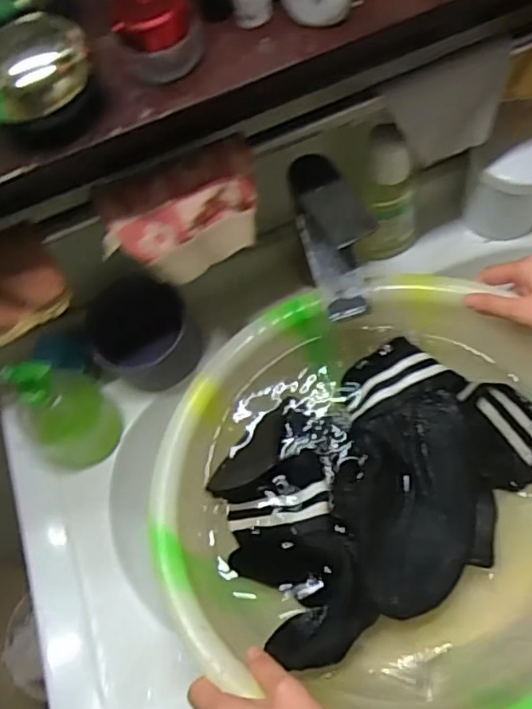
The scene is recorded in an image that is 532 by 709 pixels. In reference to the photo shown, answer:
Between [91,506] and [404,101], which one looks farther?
[91,506]

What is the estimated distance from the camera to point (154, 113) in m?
0.39

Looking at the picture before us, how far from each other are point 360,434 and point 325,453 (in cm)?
3.6

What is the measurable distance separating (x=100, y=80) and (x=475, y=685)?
51.7 centimetres

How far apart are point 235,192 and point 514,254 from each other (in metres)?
0.37

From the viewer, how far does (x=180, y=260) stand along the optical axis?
48.9 cm

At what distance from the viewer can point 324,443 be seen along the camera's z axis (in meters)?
0.54

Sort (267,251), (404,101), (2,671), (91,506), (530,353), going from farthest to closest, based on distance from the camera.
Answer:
(2,671)
(267,251)
(91,506)
(530,353)
(404,101)

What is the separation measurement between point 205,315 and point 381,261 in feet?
0.71

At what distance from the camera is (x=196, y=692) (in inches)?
15.33

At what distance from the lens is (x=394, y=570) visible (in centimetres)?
47.5

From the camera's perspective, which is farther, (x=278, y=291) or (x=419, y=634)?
(x=278, y=291)

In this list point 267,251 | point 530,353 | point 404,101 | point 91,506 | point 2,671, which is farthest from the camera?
point 2,671

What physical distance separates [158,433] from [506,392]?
1.199 ft

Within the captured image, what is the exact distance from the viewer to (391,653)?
0.48 metres

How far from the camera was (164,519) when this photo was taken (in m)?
0.48

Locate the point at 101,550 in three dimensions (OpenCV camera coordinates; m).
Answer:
(-0.168, 0.200, 0.592)

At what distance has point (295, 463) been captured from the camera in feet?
1.74

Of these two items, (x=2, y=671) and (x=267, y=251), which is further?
(x=2, y=671)

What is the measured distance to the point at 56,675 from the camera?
53.6 centimetres

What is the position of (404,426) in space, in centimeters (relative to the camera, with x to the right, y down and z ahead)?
(12.5, 6.5, 52.6)

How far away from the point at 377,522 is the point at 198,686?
7.58 inches

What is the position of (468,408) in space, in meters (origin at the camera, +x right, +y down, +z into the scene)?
(0.193, 0.052, 0.557)
